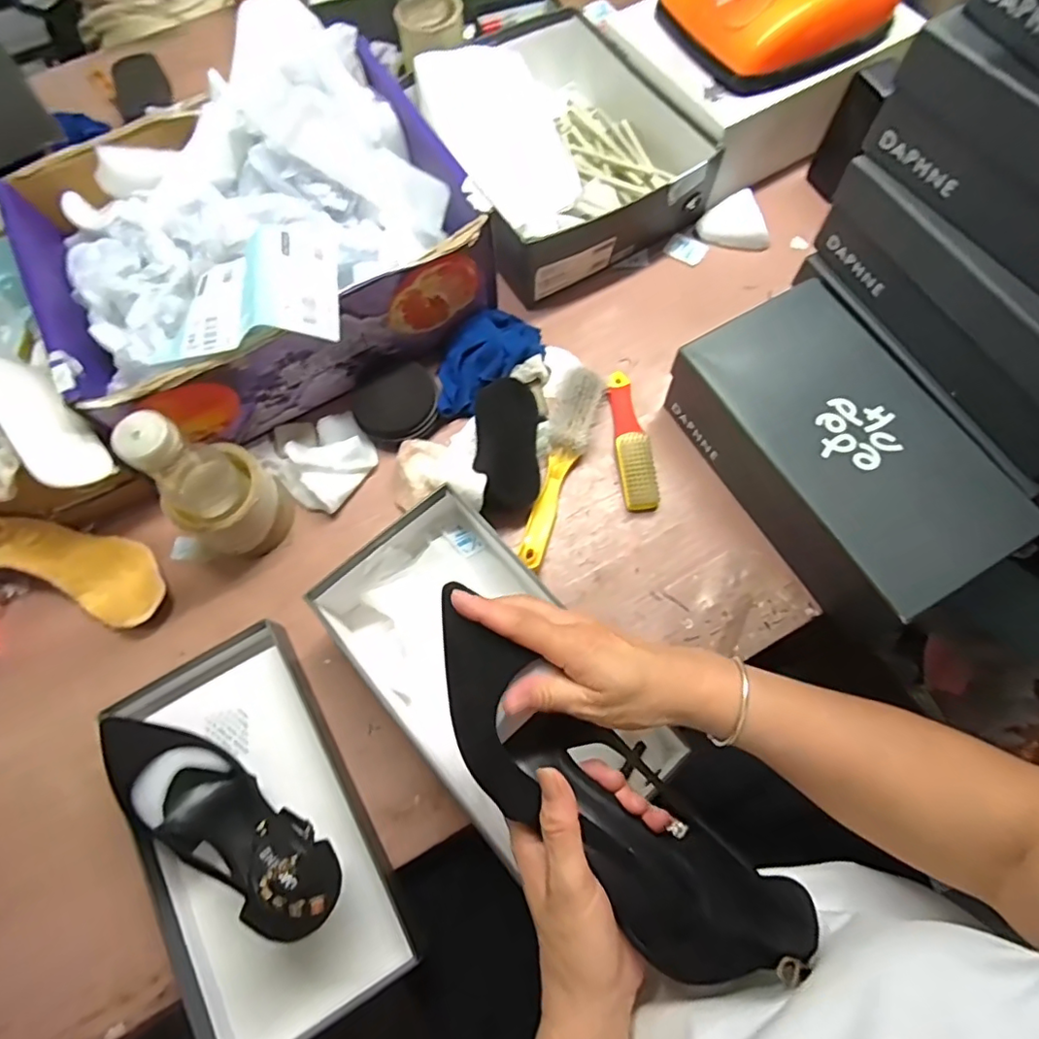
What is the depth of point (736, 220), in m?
0.664
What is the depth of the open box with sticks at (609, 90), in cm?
68.1
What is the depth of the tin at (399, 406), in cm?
60.9
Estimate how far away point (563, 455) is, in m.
0.569
